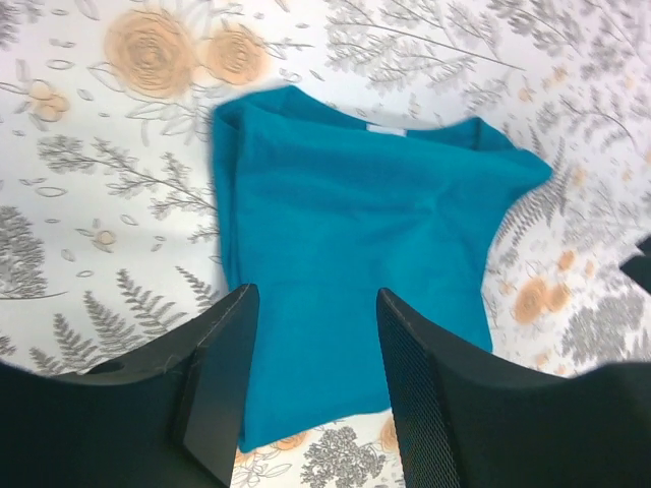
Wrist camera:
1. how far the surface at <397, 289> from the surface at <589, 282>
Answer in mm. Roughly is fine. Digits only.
271
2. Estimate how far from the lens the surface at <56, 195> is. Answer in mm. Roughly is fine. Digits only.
188
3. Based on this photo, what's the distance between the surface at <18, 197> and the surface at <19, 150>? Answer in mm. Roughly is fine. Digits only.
21
